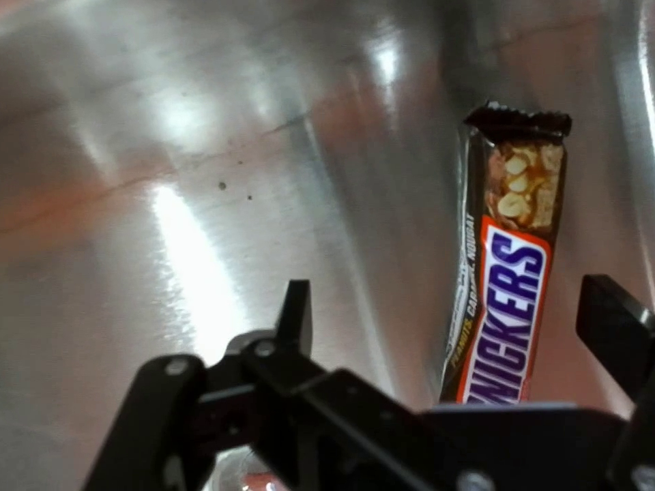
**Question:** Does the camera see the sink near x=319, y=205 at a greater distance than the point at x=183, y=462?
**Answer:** Yes

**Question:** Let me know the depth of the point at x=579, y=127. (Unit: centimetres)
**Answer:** Somewhere near 17.0 centimetres.

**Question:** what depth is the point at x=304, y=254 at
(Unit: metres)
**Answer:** The depth is 0.196 metres.

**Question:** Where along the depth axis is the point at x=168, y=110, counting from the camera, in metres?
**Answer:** Somewhere near 0.185 metres.

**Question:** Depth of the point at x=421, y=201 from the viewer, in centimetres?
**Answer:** Looks like 18.5 centimetres.

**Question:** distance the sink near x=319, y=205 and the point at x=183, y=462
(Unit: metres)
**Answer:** My estimate is 0.113 metres.

